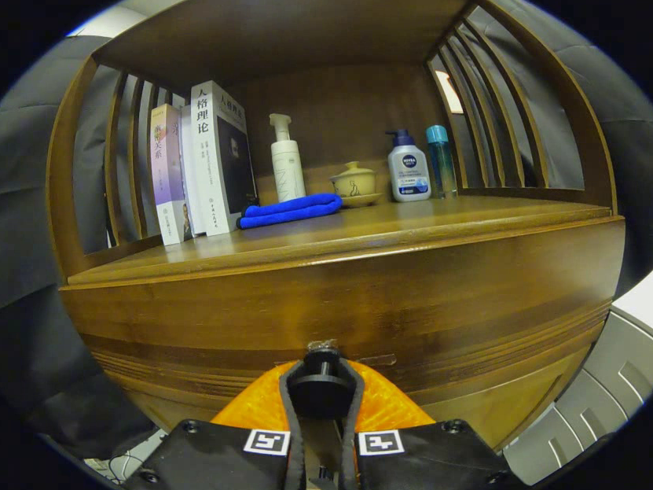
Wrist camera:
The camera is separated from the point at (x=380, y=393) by 9.9 cm.
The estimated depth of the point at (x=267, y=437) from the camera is 6.3 cm.
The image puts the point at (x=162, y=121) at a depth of 26.7 cm.
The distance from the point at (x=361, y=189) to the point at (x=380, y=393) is 34.0 cm.
